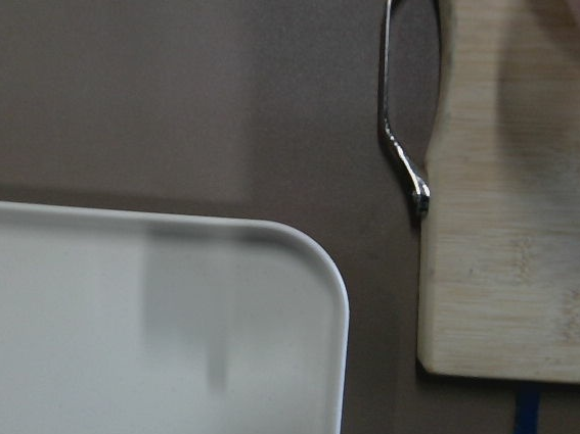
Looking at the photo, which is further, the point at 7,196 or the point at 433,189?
the point at 7,196

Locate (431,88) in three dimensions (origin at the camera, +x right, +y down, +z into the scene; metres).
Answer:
(0.056, -0.051, 0.186)

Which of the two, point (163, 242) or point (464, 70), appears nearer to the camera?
point (464, 70)

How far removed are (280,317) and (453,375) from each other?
68 mm

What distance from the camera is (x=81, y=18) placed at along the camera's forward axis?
0.647ft

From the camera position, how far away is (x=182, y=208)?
194 millimetres

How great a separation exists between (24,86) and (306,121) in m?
0.120

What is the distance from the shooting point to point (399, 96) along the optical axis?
0.187 metres

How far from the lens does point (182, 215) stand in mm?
192

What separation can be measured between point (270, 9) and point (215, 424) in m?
0.169

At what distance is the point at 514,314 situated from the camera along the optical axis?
16.9cm

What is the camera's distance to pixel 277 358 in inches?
7.46

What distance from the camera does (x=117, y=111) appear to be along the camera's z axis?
0.196 metres

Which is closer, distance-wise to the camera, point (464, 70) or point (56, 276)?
point (464, 70)

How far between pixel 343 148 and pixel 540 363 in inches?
4.20

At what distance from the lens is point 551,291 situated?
0.168 metres

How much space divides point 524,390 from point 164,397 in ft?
0.466

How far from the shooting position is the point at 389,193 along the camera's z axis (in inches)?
7.39

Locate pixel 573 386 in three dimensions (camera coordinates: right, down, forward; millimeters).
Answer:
(108, 65, 181)

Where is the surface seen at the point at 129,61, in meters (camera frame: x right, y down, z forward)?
(-0.067, -0.064, 0.196)

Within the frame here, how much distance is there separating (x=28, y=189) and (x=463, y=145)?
0.176 meters
